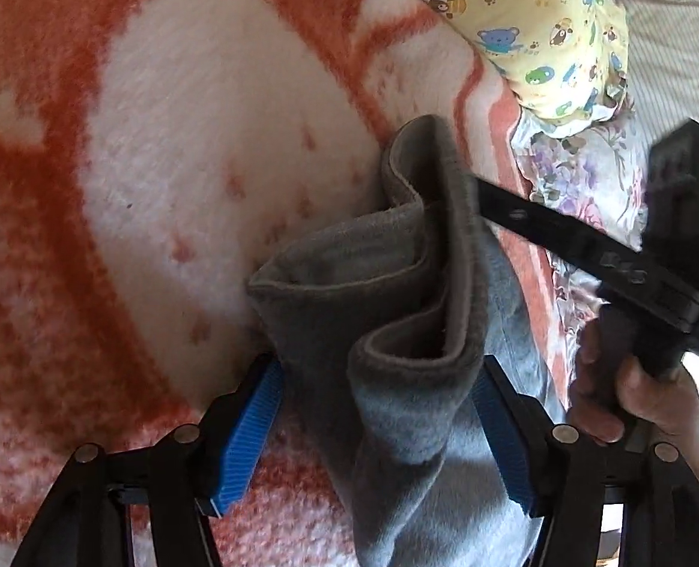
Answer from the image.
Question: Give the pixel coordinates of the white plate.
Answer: There isn't a white plate in this view.

Question: Now find how far the surface at (x=421, y=460) is from the surface at (x=242, y=507).
Answer: about 6.3 cm

Question: Can you tell how far the orange-and-white blanket @ (x=155, y=113) is from the camera?
Answer: about 9.7 cm

Question: From where this photo was taken, how far away is the floral pillow?
Answer: about 36.4 cm

